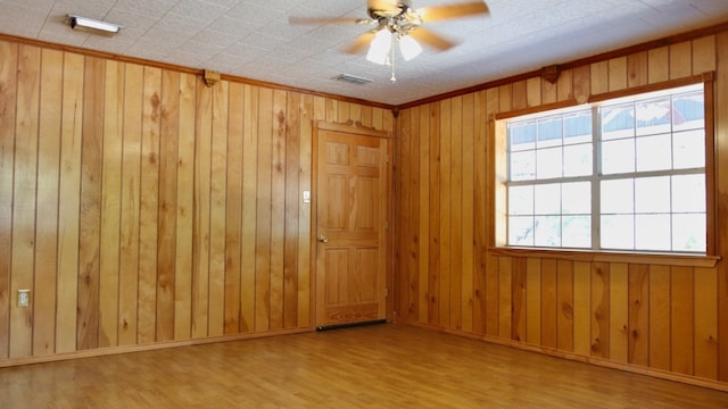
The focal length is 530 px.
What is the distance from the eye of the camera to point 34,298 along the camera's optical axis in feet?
13.4

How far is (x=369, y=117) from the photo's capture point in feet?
19.5

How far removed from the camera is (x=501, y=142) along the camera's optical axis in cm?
508

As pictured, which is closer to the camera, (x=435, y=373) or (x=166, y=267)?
(x=435, y=373)

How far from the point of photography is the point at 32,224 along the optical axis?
13.4ft

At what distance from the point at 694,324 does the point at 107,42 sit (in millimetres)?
4801

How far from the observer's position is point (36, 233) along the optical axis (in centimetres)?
411

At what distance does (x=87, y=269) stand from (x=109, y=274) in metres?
0.18

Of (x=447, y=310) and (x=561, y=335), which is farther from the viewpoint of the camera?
(x=447, y=310)

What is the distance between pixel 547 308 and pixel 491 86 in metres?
2.12

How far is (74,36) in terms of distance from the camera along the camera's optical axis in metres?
4.01

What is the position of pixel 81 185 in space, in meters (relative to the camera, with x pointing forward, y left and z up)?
(4.30, 2.28, 0.15)

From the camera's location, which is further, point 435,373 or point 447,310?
point 447,310

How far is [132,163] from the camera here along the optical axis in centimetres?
452

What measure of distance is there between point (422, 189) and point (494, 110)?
1.18 m

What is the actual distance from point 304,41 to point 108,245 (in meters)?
2.32

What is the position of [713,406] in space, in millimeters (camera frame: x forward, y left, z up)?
(3266, -2143, -1237)

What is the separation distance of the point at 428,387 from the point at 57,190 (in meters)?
3.21

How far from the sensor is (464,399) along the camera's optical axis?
3311 mm

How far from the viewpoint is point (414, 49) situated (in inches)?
135

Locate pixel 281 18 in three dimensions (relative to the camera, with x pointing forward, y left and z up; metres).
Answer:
(3.59, 0.55, 1.25)
